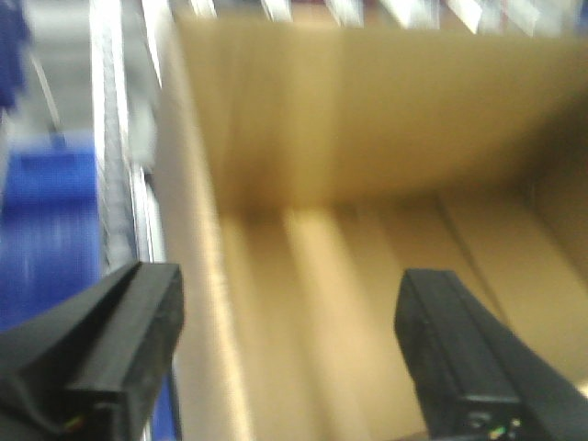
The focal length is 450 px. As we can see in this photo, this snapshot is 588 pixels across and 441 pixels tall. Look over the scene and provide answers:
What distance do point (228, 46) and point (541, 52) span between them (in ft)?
0.917

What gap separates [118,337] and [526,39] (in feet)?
1.383

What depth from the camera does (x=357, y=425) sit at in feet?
1.198

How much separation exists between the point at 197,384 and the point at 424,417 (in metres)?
0.139

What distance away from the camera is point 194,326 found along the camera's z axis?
20.8 centimetres

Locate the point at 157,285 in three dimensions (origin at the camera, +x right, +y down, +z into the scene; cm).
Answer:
(-2.9, 2.0, 10.4)

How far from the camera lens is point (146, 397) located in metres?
0.088

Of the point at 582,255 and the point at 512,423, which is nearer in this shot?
the point at 512,423

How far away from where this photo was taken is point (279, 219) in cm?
48.9

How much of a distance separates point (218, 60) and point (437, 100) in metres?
0.202

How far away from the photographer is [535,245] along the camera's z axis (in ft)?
1.672

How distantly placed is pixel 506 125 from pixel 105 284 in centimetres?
45.1

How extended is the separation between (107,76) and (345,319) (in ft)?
1.873

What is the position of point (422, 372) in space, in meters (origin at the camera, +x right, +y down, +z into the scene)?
(0.029, 0.036, 0.094)

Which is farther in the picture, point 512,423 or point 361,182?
point 361,182

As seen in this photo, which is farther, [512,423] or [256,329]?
[256,329]

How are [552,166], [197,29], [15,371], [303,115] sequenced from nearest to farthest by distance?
[15,371], [197,29], [303,115], [552,166]

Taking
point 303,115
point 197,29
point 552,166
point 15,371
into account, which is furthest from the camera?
point 552,166

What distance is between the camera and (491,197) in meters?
0.548

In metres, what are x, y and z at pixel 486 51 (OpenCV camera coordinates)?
(0.173, -0.125, 0.387)

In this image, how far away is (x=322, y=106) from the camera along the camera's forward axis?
1.283 feet

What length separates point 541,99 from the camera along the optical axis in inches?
17.41

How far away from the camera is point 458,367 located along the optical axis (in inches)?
3.10
